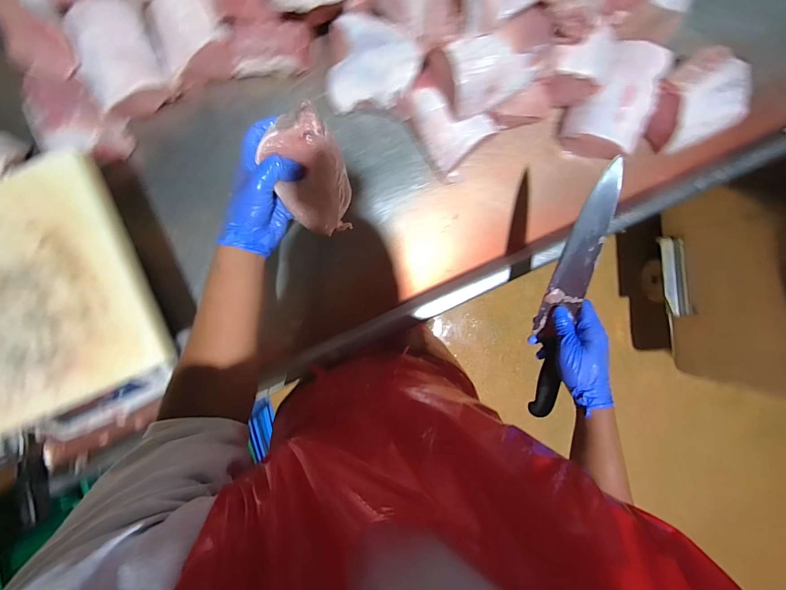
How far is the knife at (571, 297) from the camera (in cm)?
48.6
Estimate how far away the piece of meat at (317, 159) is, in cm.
39.5
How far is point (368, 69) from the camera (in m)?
0.548
